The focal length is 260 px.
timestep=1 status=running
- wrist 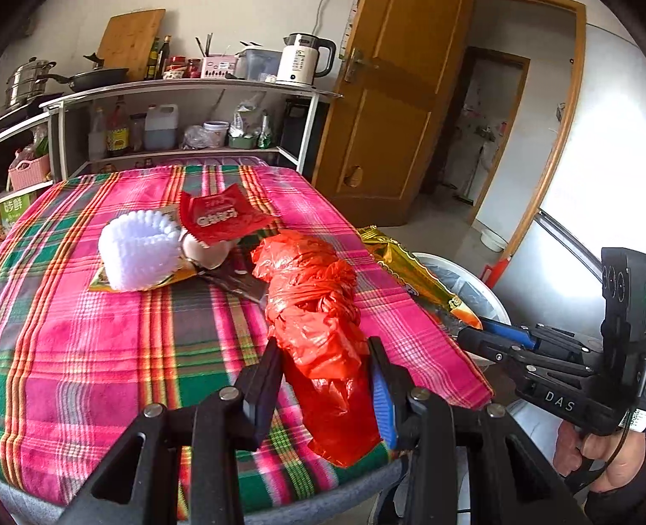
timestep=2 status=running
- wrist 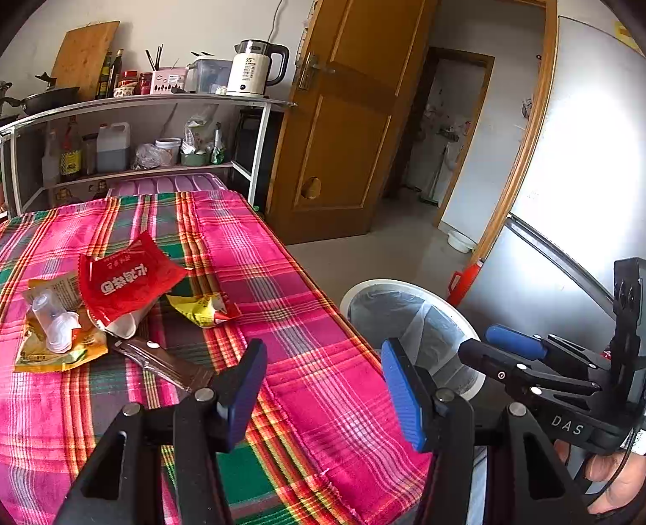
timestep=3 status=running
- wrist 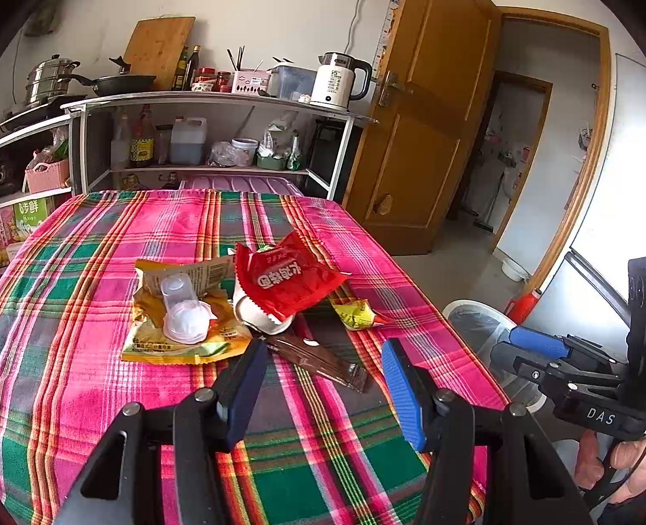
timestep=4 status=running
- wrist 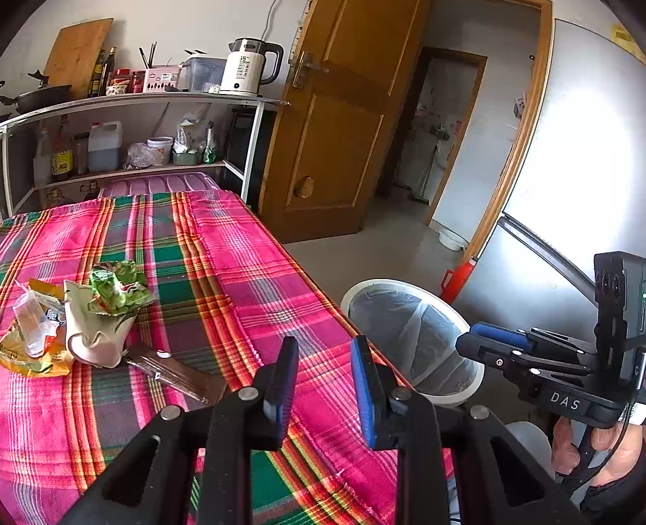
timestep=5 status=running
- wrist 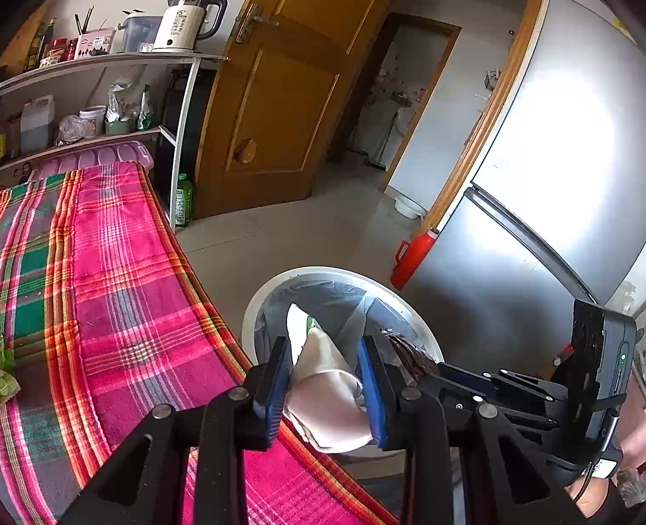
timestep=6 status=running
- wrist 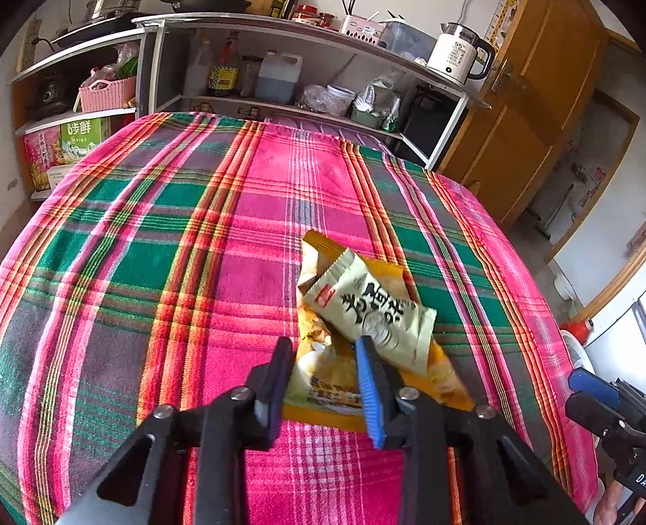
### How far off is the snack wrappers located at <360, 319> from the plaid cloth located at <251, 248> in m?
My estimate is 0.085 metres.

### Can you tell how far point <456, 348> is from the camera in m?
The depth is 0.161 metres.

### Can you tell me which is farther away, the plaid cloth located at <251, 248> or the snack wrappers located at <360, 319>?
The plaid cloth sits farther back.

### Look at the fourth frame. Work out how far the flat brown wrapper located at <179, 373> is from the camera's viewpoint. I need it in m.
It's roughly 0.154 metres from the lens.

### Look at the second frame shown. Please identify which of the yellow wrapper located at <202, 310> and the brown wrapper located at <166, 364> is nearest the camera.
the brown wrapper

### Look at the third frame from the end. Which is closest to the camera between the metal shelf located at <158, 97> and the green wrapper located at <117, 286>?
The nearer one is the green wrapper.

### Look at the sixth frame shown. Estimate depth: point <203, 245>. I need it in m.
Roughly 0.156 metres.

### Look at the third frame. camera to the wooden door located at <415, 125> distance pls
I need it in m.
The camera is 1.092 metres from the wooden door located at <415, 125>.

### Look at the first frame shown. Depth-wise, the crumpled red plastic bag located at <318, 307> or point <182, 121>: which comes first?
Going with the crumpled red plastic bag located at <318, 307>.

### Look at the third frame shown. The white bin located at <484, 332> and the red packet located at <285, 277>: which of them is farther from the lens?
The white bin is the more distant one.

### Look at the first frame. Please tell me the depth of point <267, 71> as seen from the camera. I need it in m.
Roughly 0.904 metres.

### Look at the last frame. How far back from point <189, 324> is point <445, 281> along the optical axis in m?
0.092 metres more distance.

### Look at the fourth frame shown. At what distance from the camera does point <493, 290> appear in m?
Around 0.642 metres.

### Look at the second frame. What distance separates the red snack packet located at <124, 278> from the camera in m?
0.170 metres or so.

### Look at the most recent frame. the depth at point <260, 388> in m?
0.074 metres or so.

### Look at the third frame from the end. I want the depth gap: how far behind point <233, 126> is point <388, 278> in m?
I'd say 0.310 metres.

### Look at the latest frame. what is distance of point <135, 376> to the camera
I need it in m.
About 0.089 metres.

